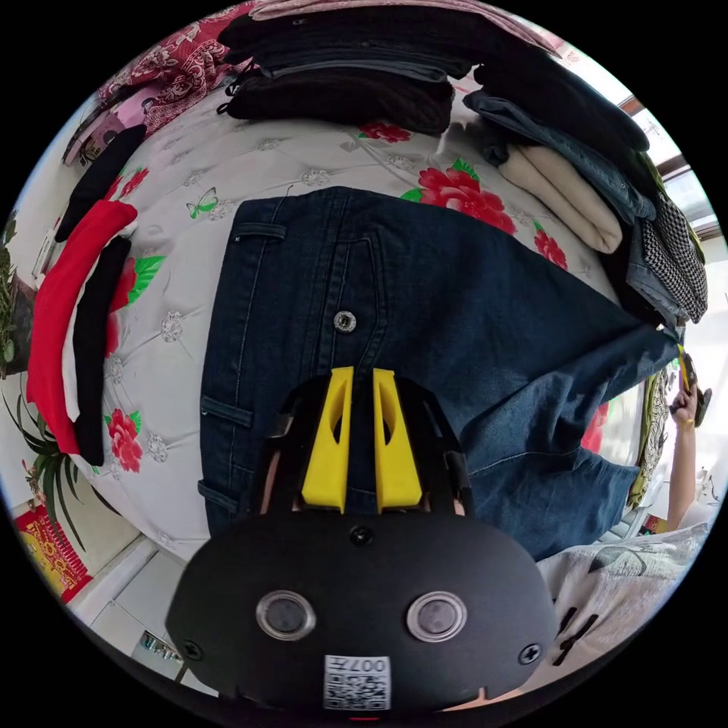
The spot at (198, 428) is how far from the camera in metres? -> Its depth is about 0.145 metres.
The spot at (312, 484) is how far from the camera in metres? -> Its depth is about 0.063 metres.
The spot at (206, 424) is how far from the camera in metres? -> Its depth is about 0.140 metres.
